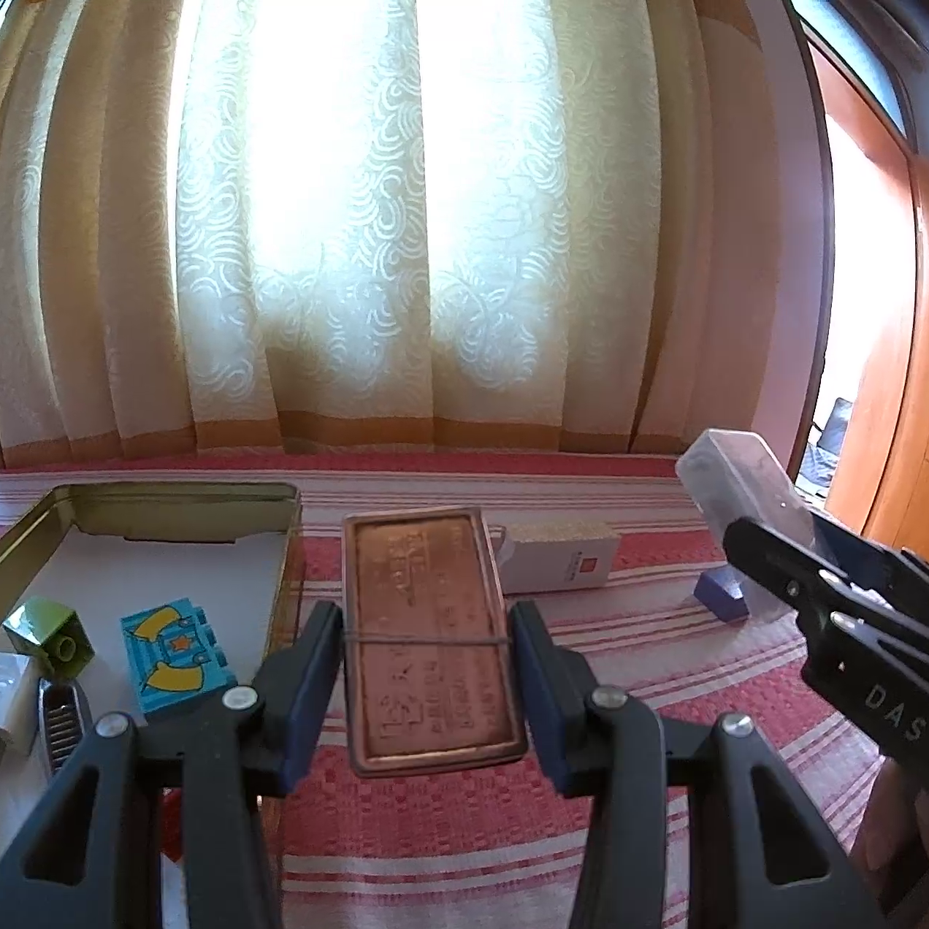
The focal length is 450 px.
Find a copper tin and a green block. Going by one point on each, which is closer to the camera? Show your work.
Copper tin: pixel (430, 681), depth ≈ 10.0 cm
Green block: pixel (65, 647), depth ≈ 16.0 cm
Depths: 10.0 < 16.0
Closer to the camera: copper tin
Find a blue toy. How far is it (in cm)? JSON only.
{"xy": [174, 654], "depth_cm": 15.8}
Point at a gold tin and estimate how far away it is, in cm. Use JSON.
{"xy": [187, 512], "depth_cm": 27.5}
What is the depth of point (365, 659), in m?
0.104
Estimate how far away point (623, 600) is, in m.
0.271
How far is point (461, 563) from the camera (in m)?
0.121
